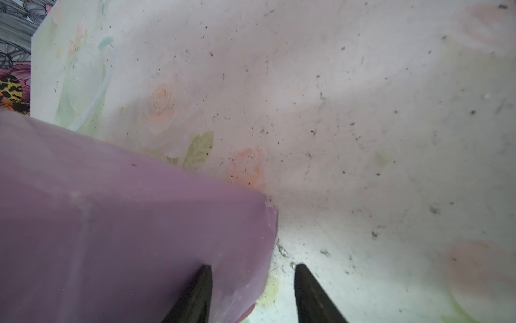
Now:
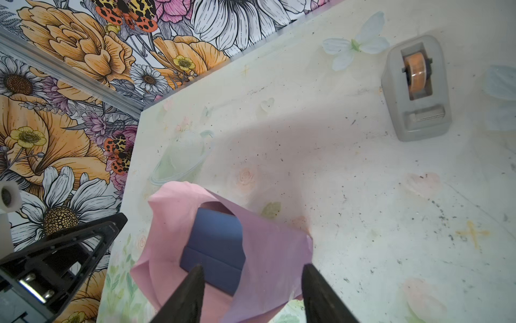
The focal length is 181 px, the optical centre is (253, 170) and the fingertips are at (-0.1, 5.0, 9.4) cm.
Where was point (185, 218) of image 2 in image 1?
out of view
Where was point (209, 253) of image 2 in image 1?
out of view
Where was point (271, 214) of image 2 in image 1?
[199, 154]
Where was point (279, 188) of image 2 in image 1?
[210, 106]
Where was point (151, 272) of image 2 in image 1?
out of view
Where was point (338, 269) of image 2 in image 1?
[311, 234]
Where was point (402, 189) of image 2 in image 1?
[450, 50]
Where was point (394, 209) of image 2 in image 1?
[429, 99]
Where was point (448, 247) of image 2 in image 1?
out of view
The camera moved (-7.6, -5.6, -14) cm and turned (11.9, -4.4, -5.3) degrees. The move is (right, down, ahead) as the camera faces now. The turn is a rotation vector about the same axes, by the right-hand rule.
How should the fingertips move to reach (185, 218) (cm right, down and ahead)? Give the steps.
Match in image 1: out of view, so can't triangulate
Estimated depth ≈ 23.2 cm
Right of the camera ≈ -8.6 cm
Down from the camera ≈ 5.7 cm
Offset = (right, down, depth) - fingertips = (-8.6, 5.7, 23.2) - (-0.1, 5.0, 9.4) = (-8.5, 0.7, 13.8) cm
Between the fingers? no
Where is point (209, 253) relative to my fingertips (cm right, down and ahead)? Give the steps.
Match in image 1: out of view, so can't triangulate
Estimated depth ≈ 21.8 cm
Right of the camera ≈ -5.2 cm
Down from the camera ≈ 9.2 cm
Offset = (right, down, depth) - fingertips = (-5.2, 9.2, 21.8) - (-0.1, 5.0, 9.4) = (-5.1, 4.2, 12.4) cm
Between the fingers? no
